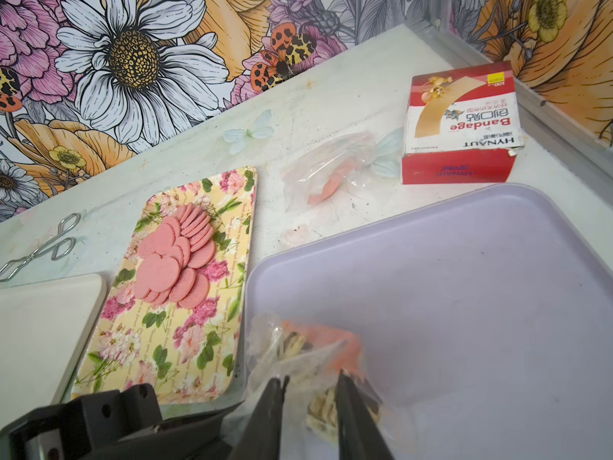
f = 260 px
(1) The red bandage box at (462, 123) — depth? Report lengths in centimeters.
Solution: Approximately 28 centimeters
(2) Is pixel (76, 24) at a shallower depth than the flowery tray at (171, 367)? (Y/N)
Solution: N
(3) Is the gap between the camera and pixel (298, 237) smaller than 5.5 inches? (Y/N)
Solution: N
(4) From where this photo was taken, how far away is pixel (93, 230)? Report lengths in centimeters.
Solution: Approximately 47 centimeters
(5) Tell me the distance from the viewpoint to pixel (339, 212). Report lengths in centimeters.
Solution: Approximately 32 centimeters
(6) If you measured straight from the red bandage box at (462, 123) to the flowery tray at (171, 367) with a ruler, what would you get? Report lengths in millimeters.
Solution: Approximately 398 millimeters
